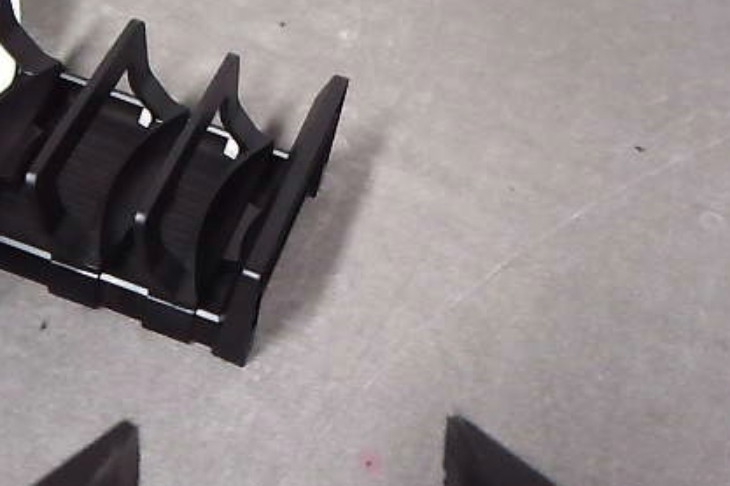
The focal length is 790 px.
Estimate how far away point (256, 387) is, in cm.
35.9
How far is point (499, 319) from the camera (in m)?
0.395
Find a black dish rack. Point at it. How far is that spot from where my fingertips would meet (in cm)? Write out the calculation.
Where the fingertips would meet: at (296, 445), depth ≈ 12.3 cm
Black dish rack: at (149, 210), depth ≈ 30.9 cm
Forward = object depth - fingertip depth = 30.9 - 12.3 = 18.6 cm
Right of the fingertips ≈ -5.6 cm
Down from the fingertips ≈ -4.8 cm
Distance = √(forward² + right² + down²) = √(18.6² + (-5.6)² + (-4.8)²) = 20.0 cm
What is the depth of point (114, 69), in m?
0.353
